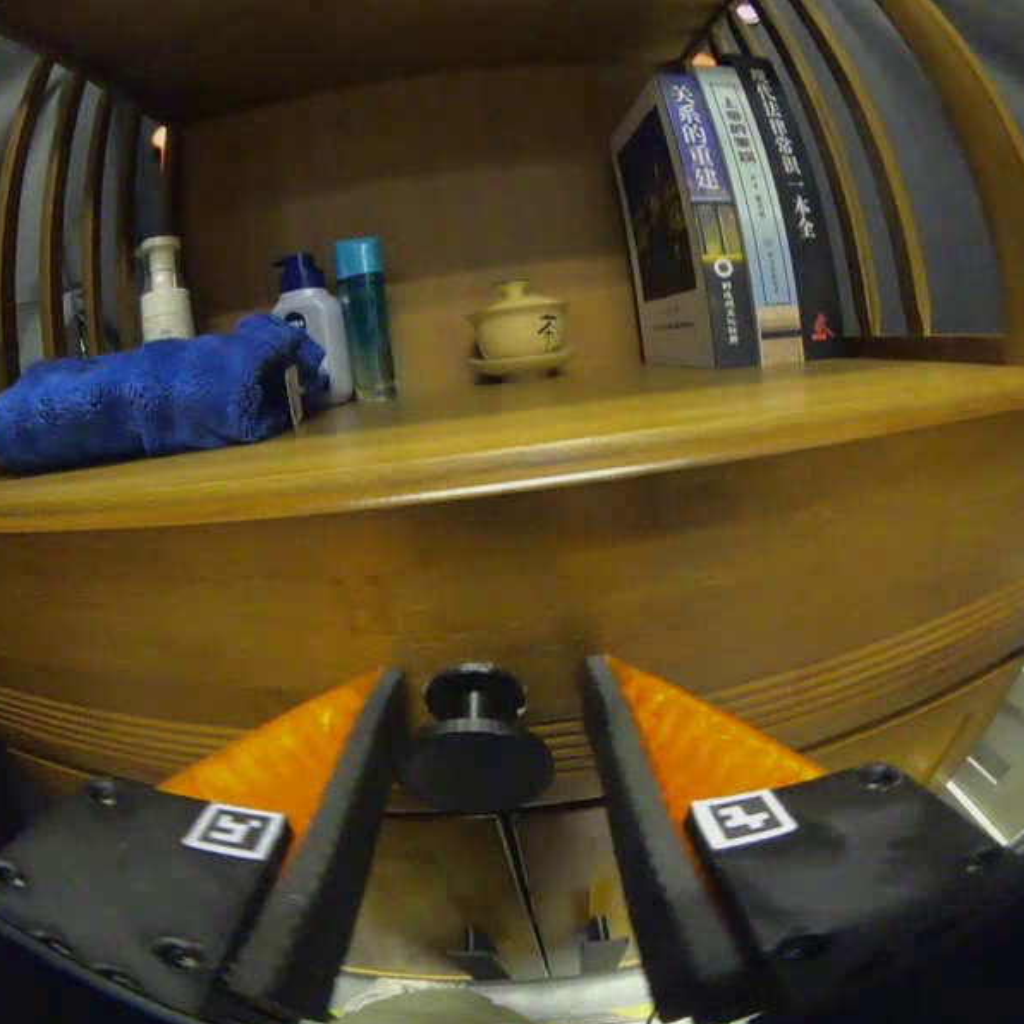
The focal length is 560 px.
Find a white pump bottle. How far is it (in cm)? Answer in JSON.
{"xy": [164, 291], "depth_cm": 39.9}
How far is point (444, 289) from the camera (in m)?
0.493
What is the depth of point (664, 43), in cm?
39.2
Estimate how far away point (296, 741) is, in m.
0.097
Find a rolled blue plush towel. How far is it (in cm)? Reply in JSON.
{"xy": [148, 399], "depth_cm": 22.1}
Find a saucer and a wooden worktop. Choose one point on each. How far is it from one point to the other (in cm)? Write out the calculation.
Saucer: pixel (521, 365), depth ≈ 42.3 cm
Wooden worktop: pixel (578, 451), depth ≈ 15.0 cm
Gap in the image plane ≈ 7.3 cm
Depth gap = 42.3 - 15.0 = 27.3 cm
Total distance = √(gap in the image plane² + depth gap²) = √(7.3² + 27.3²) = 28.3 cm
